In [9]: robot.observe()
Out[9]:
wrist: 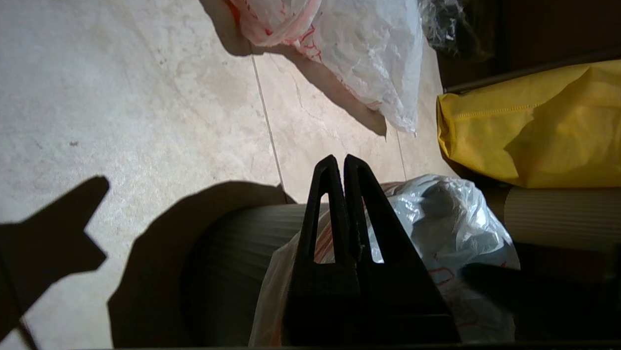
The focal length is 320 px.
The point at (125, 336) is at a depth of 0.33 meters.
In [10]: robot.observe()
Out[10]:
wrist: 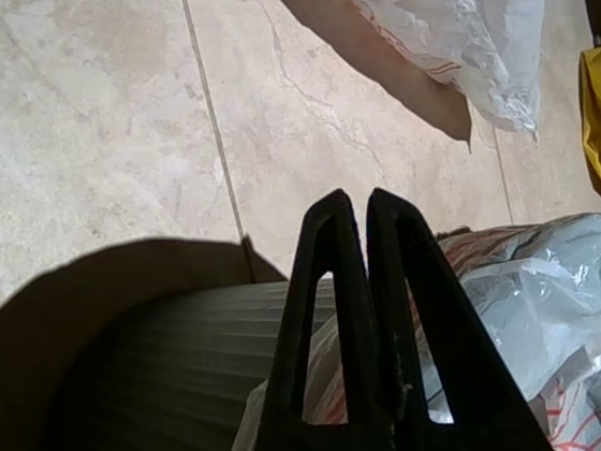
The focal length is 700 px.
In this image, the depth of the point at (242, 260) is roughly 0.45 meters.
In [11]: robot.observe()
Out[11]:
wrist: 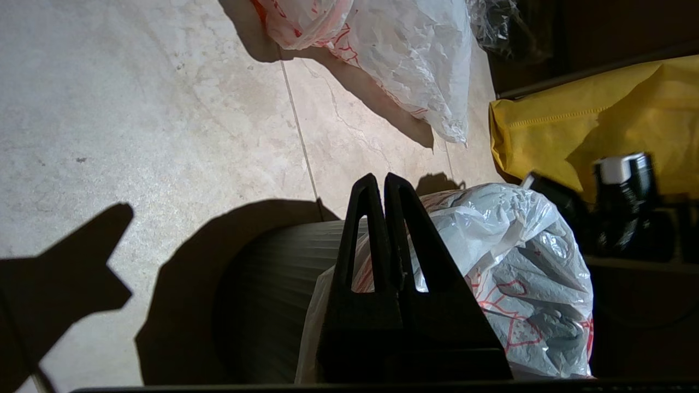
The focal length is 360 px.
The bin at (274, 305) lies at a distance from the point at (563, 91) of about 0.60 meters.
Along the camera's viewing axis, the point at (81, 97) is 0.30 meters out.
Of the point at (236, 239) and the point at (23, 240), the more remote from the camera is the point at (236, 239).
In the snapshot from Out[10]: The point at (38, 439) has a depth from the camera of 0.37 meters.
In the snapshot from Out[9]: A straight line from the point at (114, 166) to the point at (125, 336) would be 0.18 meters long.
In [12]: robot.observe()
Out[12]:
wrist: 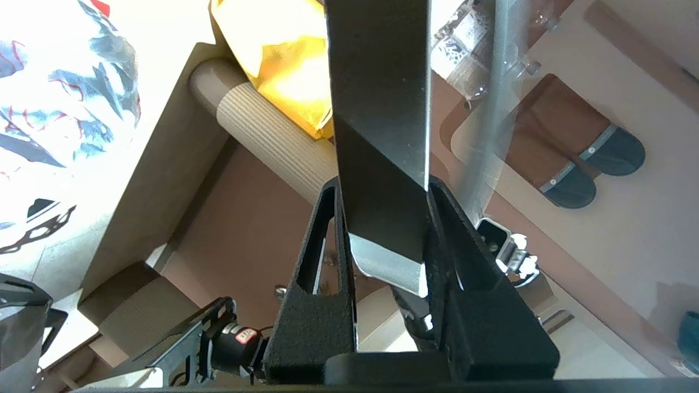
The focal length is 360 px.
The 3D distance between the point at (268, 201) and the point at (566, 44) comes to 0.92 meters.
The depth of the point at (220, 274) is 1.31 meters.
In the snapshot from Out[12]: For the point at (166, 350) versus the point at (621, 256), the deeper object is the point at (621, 256).
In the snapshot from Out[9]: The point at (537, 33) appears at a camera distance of 0.71 meters.
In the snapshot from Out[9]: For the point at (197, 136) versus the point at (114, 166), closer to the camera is the point at (114, 166).
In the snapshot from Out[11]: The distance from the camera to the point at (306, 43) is 0.36 meters.
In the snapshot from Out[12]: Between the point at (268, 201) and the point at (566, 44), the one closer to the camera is the point at (566, 44).
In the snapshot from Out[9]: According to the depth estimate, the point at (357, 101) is 0.56 meters from the camera.
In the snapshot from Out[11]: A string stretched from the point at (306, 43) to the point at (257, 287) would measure 0.25 meters.
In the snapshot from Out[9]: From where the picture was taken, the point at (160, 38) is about 0.35 meters away.
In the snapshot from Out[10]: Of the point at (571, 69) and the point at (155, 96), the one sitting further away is the point at (571, 69).
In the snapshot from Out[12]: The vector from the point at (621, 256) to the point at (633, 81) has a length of 0.45 meters.
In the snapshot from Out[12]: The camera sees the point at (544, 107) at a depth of 0.88 meters.
